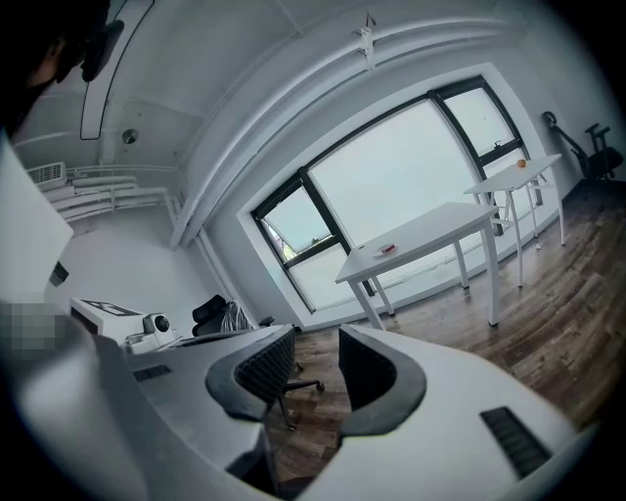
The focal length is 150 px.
* **distance from camera to pixel x=256, y=299 (feet):** 6.5
* **Euclidean pixel x=203, y=288–the red fleck at x=388, y=249 (feet):** 7.8
* **more distant: the red fleck at x=388, y=249 or pixel x=203, y=288:** pixel x=203, y=288
* **sensor-to-pixel x=273, y=273 distance (feet):** 5.9
* **point-to-point distance pixel x=249, y=169–pixel x=299, y=319 (feet):** 6.1
* **pixel x=233, y=296 depth value (feet):** 6.0
* **pixel x=249, y=169 range from camera (feet):** 4.6
* **nearer the camera, pixel x=299, y=319 or pixel x=380, y=248:** pixel x=380, y=248
